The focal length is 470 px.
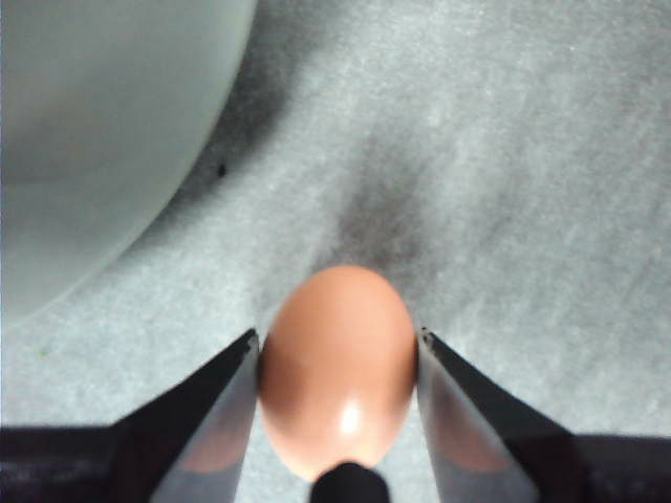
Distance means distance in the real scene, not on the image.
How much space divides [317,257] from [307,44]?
0.218 ft

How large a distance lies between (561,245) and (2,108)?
0.16 meters

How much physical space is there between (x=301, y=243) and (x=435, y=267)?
43 mm

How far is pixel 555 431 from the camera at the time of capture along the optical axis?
0.08 meters

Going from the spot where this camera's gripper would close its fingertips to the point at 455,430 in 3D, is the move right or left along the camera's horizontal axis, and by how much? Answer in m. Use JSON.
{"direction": "right", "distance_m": 0.024}

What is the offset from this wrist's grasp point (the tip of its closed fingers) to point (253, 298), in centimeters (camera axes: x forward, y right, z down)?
(2.1, -3.0, -1.0)

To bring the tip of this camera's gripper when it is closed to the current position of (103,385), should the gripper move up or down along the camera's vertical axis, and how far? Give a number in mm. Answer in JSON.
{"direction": "down", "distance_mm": 21}

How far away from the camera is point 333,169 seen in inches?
5.86

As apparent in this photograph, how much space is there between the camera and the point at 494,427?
8.4 centimetres

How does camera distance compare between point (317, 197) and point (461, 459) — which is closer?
point (461, 459)

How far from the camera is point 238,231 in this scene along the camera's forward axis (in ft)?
0.51

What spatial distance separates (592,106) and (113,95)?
12.9 centimetres

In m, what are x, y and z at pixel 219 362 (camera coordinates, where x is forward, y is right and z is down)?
(0.106, -0.028, 0.025)

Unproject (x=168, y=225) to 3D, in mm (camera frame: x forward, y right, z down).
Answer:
(157, -58, -8)

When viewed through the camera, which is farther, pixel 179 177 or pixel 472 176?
pixel 472 176

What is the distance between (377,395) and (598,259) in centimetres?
8.0

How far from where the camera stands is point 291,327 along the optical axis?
0.12 metres

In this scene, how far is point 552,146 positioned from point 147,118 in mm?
111

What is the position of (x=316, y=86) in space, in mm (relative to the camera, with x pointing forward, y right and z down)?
(148, -9, -51)

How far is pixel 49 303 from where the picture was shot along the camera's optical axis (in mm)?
121

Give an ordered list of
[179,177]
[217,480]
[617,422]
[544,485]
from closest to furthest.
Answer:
[544,485] → [217,480] → [179,177] → [617,422]

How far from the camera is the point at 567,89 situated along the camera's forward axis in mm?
139

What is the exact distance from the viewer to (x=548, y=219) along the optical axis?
5.59 inches

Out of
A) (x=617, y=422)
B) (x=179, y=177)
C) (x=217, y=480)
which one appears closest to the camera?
(x=217, y=480)

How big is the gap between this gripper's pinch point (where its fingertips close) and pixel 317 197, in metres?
0.05

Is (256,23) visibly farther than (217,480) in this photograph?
Yes

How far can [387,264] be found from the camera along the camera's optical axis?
5.86 inches
